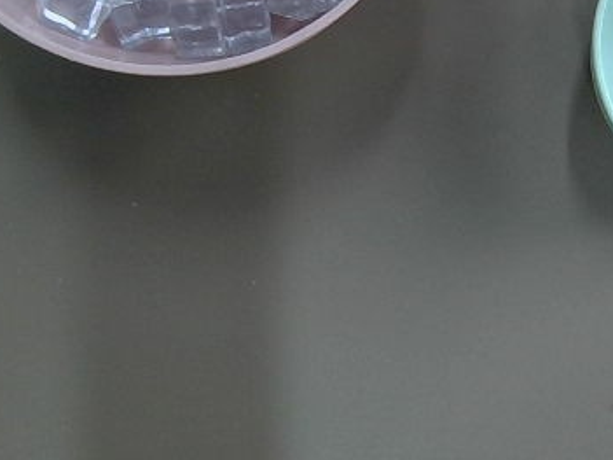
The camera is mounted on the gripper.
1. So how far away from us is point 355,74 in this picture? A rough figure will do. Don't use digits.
three hundred seventy-eight millimetres
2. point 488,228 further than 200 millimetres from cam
yes
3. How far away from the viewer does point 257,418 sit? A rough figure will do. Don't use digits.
three hundred eighty-six millimetres
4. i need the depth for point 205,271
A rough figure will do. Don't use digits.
three hundred eighty-six millimetres
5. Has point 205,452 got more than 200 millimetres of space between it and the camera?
yes
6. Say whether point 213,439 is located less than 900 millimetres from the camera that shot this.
yes
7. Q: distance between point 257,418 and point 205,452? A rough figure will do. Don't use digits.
twenty-eight millimetres
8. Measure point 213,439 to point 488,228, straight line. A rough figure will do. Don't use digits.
one hundred sixty-one millimetres
